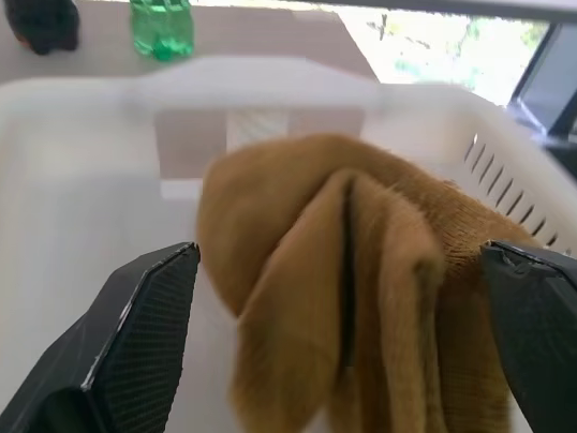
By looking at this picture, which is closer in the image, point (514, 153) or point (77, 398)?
point (77, 398)

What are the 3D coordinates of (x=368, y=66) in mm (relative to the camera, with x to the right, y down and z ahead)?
(106, -199, 555)

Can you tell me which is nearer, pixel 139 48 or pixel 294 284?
pixel 294 284

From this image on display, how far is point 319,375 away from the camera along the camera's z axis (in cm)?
10.7

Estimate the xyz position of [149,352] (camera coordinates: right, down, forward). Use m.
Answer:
(-0.024, 0.023, 0.072)

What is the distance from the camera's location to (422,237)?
99mm

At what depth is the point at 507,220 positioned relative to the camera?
11.0 cm

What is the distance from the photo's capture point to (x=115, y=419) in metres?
0.06

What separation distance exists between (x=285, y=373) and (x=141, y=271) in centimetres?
4.9

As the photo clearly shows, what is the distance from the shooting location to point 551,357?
7.1 centimetres

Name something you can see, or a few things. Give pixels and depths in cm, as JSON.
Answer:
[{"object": "mustard-yellow sock", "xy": [284, 233], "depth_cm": 11.9}]

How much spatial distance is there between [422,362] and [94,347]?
6.7 cm

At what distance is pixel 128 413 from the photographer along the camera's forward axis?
2.53 inches

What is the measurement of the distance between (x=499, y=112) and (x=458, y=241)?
0.16m

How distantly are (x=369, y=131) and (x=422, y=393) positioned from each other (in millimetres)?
167

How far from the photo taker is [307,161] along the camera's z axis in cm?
12.5

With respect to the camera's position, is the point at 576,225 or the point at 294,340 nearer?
the point at 294,340

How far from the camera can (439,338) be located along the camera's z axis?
10.4 centimetres
